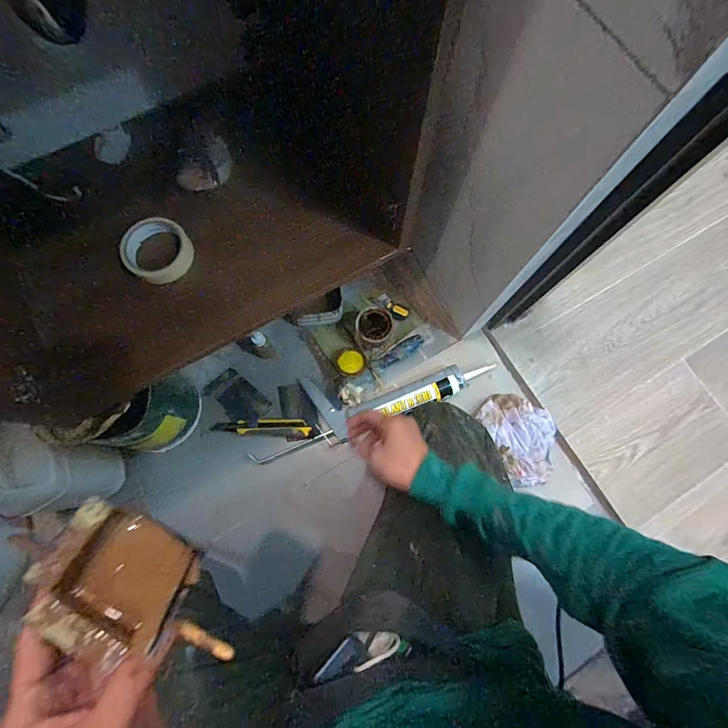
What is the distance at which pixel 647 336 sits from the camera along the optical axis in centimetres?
81.1

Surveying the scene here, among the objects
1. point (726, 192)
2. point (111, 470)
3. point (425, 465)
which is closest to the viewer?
point (425, 465)

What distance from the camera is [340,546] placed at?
68.7 cm

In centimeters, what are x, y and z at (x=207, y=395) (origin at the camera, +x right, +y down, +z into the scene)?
(-31.4, 6.3, 77.3)

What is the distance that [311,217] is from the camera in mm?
692

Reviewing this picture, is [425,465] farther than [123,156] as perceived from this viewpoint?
No

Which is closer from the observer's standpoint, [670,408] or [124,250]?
[124,250]

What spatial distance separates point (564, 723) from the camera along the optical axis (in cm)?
34.9

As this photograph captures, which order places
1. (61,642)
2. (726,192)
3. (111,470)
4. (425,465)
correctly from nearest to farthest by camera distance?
1. (61,642)
2. (425,465)
3. (111,470)
4. (726,192)

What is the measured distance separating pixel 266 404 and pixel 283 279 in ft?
0.83

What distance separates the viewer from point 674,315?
2.714 ft

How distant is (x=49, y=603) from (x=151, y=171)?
0.58m

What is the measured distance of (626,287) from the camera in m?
0.84

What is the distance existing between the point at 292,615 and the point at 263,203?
698 millimetres

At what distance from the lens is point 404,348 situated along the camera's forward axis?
0.79m

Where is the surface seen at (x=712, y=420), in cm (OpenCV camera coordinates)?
(68.6, 11.1, 76.0)

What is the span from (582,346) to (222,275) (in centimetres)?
72.9

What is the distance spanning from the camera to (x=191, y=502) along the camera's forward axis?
71.1cm

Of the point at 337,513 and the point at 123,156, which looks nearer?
the point at 123,156

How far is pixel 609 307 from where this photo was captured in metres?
0.82

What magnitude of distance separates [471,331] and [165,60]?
649 mm

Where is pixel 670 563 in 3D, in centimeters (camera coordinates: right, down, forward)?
(27.0, 17.6, 34.1)

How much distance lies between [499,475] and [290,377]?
43.8 centimetres
